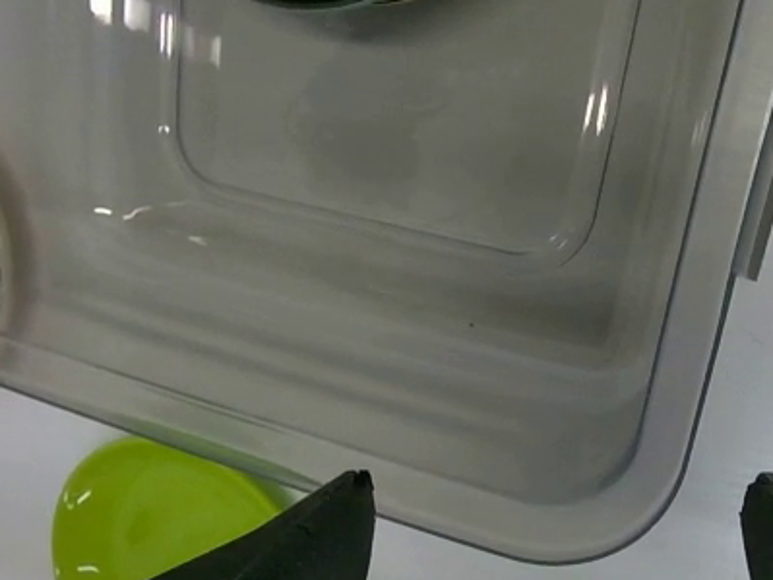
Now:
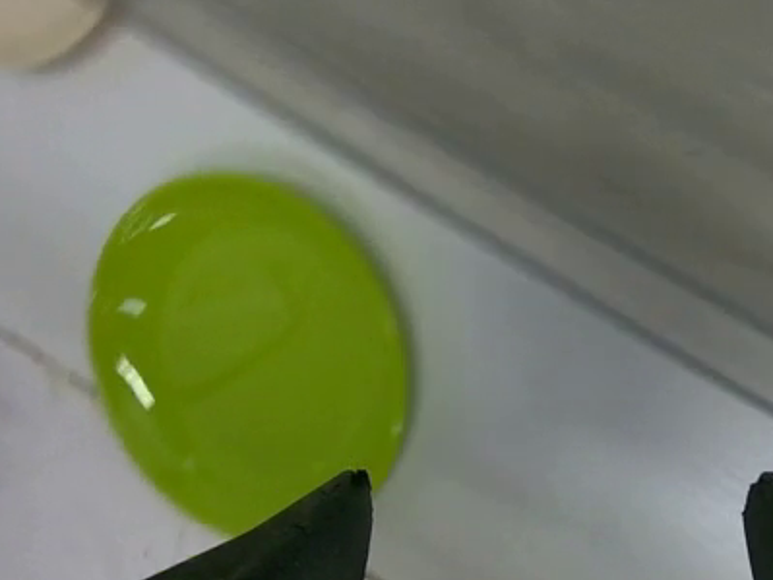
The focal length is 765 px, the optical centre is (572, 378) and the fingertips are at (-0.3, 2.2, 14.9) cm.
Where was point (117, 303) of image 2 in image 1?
[74, 570]
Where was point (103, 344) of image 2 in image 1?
out of view
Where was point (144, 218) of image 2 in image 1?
[71, 497]
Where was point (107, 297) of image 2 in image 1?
[66, 569]
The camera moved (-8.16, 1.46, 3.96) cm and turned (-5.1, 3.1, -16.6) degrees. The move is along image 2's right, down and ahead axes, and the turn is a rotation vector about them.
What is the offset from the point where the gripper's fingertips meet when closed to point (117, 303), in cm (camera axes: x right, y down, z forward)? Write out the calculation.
In image 1: (74, 570)
Lens distortion: small
With the camera's turn undone = (74, 570) rotated by (5.1, -3.1, 16.6) degrees = (-7, 347)
Parallax in x = -7 - 117 = -124 px
Pixels from centre = -7 - 572 = -579 px
Depth = (focal length · move right - pixels from centre · move ahead) / parallax = (765 · (-8.16) - (-579) · 3.96) / (-124) = (-6242.4 - (-2292.84)) / (-124) = -3949.56 / (-124) = 31.9 cm
Right of the camera ≈ -19.2 cm
Down from the camera ≈ -3.1 cm
Offset = (right, down, depth) - fingertips = (-19.2, -3.1, 31.9) - (-0.3, 2.2, 14.9) = (-18.9, -5.3, 17.0) cm
Between the fingers? no
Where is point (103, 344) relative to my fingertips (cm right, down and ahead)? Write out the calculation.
In image 1: out of view, so can't triangulate
Depth by eye ≈ 32.2 cm
Right of the camera ≈ -20.0 cm
Down from the camera ≈ -1.4 cm
Offset = (right, down, depth) - fingertips = (-20.0, -1.4, 32.2) - (-0.3, 2.2, 14.9) = (-19.7, -3.6, 17.3) cm
Between the fingers? no
